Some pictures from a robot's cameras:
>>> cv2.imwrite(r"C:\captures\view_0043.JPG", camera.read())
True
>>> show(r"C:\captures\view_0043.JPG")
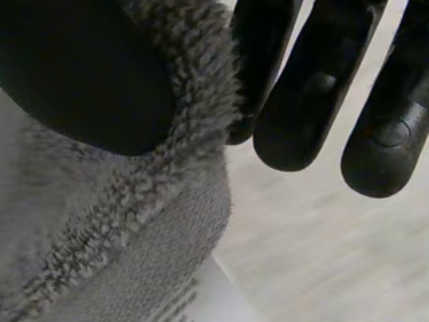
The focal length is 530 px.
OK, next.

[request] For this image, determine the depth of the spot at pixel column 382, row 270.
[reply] 54.3 cm
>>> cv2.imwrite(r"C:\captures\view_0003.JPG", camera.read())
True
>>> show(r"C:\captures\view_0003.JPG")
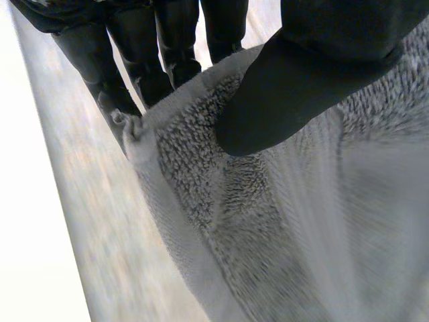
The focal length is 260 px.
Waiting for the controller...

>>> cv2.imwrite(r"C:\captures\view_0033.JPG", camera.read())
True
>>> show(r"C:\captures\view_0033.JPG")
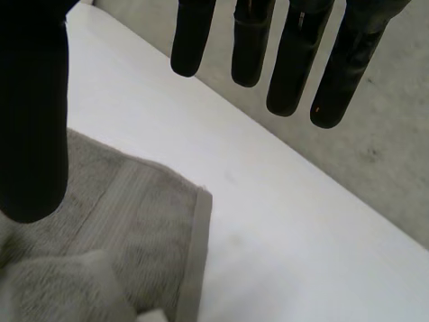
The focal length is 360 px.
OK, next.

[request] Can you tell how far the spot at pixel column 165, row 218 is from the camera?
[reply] 32.7 cm
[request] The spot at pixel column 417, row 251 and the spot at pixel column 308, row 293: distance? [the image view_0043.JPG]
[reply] 12.4 cm
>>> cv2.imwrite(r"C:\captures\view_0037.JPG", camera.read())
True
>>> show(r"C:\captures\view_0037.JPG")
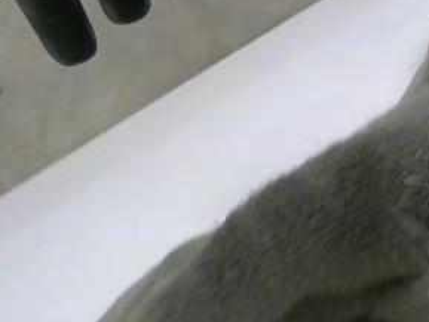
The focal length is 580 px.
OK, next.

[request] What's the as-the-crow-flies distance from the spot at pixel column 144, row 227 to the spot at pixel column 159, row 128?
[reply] 21.0 cm
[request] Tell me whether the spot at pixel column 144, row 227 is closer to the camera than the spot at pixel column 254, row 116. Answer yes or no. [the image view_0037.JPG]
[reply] Yes
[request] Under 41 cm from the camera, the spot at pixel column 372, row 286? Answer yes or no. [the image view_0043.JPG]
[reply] No
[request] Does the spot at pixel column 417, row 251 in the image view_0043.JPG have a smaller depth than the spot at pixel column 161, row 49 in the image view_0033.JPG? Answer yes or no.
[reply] Yes
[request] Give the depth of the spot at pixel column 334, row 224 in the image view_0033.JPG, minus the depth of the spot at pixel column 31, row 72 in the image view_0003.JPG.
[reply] -18.2 cm
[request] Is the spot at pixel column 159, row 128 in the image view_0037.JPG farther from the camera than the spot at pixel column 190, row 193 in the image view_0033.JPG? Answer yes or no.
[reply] Yes
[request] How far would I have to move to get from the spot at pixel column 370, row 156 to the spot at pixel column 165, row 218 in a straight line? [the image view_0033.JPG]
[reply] 42.2 cm
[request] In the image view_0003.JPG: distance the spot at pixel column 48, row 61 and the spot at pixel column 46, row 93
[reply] 8.4 cm
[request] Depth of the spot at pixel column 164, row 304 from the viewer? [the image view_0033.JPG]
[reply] 24.8 cm
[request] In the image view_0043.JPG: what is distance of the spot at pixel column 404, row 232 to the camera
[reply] 54.8 cm
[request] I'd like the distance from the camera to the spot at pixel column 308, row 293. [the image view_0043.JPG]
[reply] 53.2 cm
